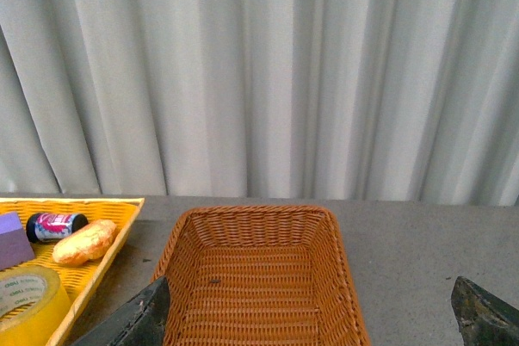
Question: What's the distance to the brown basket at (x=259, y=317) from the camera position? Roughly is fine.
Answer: 43 cm

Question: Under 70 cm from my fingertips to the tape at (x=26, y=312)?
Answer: Yes

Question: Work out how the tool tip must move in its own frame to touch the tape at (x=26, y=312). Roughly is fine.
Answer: 28 cm to the left, 22 cm down and 19 cm forward

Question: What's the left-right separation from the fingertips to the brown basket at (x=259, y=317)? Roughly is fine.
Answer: 3 cm to the left

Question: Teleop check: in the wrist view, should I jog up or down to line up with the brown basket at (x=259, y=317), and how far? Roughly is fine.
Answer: 27 cm down

